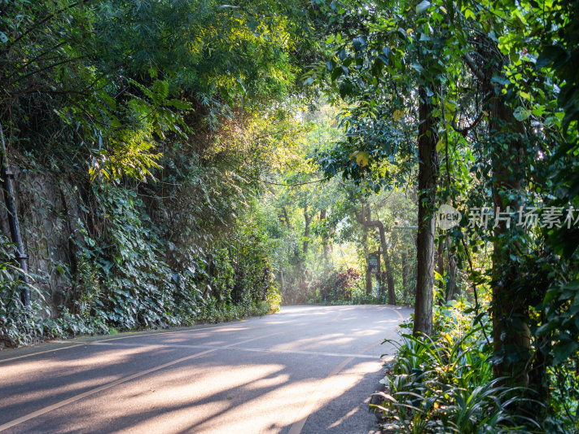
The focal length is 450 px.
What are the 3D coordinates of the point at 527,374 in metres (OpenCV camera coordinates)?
(1.91, 1.26, 3.57)

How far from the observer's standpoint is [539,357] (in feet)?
12.1

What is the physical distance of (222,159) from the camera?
595 inches

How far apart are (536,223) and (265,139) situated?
12664mm

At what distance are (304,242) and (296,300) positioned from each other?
5.90 metres

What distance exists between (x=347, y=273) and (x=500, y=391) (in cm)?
3628

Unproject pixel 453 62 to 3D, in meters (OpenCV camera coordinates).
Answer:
(1.68, -1.58, 4.56)

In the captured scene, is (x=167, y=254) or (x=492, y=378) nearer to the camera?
(x=492, y=378)

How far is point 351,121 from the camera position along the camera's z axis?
28.4 feet

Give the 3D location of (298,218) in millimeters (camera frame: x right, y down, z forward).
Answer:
(928, 166, 45995)

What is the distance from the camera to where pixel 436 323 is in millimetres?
7231

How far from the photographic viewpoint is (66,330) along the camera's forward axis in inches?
380

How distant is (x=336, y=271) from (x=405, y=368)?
3664 cm

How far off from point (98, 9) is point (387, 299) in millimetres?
30706

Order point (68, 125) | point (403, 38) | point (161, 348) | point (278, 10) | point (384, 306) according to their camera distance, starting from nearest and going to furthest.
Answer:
point (403, 38) < point (278, 10) < point (161, 348) < point (68, 125) < point (384, 306)

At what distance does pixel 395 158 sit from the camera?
8.96 meters

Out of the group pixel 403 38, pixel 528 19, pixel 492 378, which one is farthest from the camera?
pixel 492 378

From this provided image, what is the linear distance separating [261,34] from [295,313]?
1631 centimetres

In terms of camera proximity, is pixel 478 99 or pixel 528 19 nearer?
pixel 528 19

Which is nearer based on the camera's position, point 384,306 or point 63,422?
point 63,422

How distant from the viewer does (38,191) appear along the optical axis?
990 cm

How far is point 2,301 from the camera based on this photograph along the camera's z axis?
26.8ft

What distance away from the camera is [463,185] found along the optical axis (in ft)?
17.7
